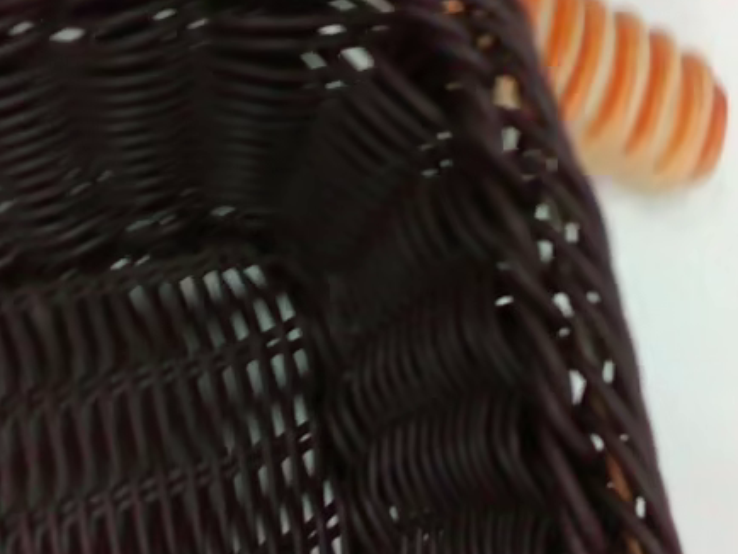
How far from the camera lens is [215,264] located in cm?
30.3

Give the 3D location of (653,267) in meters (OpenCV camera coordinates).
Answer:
(0.115, -0.004, 0.421)

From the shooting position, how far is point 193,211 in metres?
0.293

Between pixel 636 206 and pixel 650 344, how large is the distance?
5.8cm

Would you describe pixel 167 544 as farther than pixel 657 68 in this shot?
No

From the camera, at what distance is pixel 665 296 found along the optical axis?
1.379ft

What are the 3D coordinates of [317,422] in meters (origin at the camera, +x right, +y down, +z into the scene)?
(-0.015, 0.043, 0.305)

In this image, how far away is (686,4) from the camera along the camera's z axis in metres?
0.485

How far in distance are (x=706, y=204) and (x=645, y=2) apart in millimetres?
97

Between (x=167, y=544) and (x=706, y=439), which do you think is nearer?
(x=167, y=544)

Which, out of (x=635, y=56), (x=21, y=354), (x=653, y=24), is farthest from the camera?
(x=653, y=24)

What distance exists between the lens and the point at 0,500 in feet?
0.838

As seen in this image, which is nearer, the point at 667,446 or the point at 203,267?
the point at 203,267

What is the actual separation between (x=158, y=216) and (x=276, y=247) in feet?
0.125

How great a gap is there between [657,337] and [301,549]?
0.609 feet

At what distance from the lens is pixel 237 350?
0.983ft

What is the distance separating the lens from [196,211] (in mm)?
293

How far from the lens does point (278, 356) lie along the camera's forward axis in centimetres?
30.6

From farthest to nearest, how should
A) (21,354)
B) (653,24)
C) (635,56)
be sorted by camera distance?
(653,24) → (635,56) → (21,354)

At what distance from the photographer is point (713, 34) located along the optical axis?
0.488 metres

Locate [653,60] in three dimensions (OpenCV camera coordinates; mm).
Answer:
(110, -84, 399)

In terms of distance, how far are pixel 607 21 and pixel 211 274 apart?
0.613 ft
